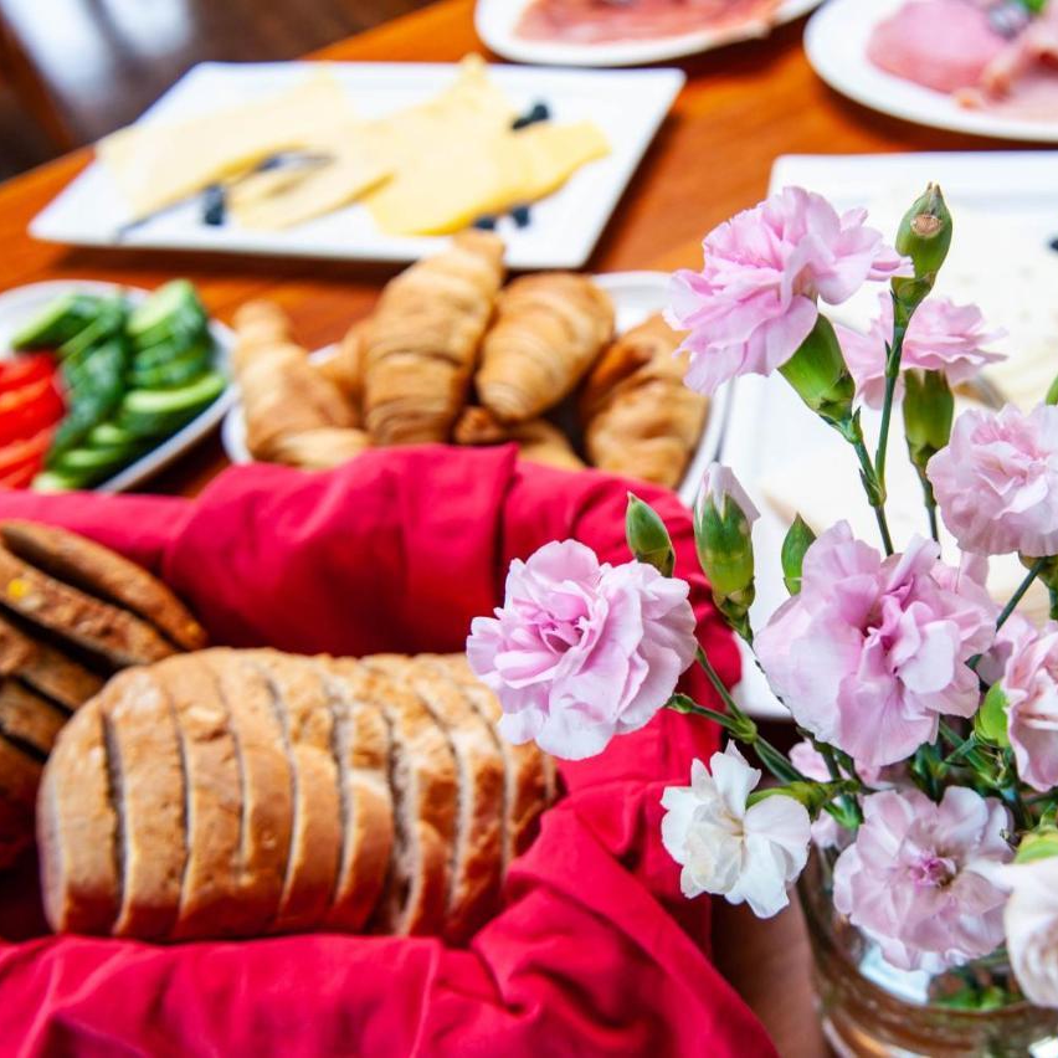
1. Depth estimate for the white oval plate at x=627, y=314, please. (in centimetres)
About 79.2 centimetres.
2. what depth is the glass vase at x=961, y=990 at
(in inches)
Depth: 16.7 inches.
